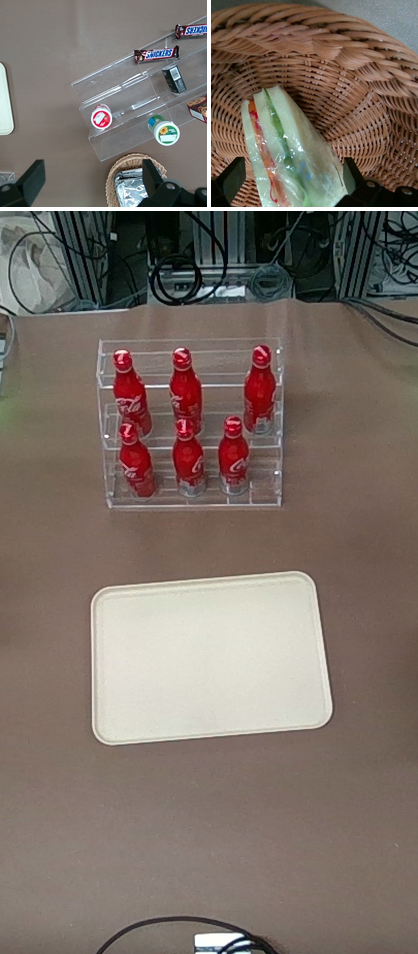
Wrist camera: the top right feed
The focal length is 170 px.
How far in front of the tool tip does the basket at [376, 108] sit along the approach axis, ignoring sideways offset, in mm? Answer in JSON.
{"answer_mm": 7}
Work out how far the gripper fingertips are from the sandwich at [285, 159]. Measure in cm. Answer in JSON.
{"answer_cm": 4.0}
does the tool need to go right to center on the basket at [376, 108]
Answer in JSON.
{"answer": true}
